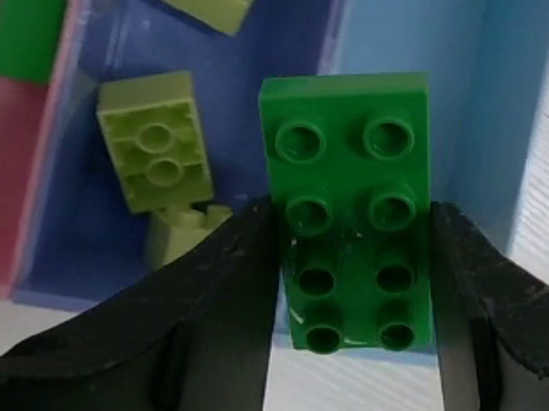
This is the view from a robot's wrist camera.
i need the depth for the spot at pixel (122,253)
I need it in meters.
0.276
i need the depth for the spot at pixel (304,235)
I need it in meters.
0.141
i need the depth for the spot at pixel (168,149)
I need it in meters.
0.256
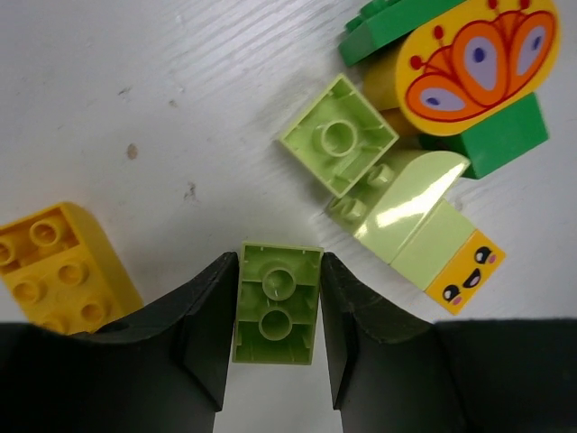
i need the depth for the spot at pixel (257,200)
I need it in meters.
0.148
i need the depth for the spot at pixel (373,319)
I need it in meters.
0.077
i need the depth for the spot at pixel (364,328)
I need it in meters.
0.069
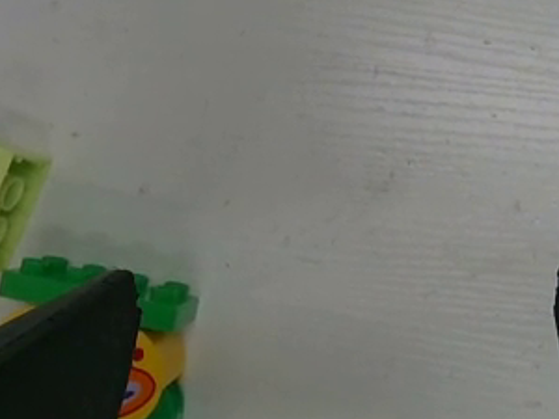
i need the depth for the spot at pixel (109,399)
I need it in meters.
0.139
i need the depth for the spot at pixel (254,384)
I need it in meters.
0.286
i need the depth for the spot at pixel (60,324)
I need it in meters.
0.120
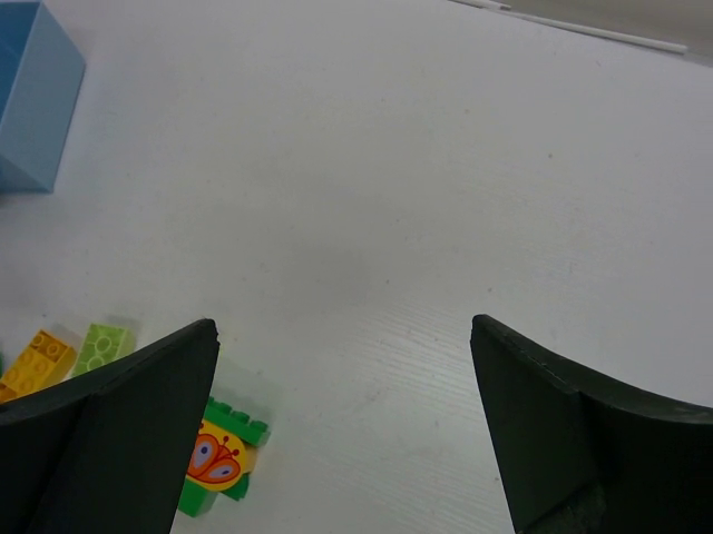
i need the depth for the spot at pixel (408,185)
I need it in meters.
0.412
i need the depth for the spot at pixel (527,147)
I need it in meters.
0.425
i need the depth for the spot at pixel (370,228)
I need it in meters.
0.397
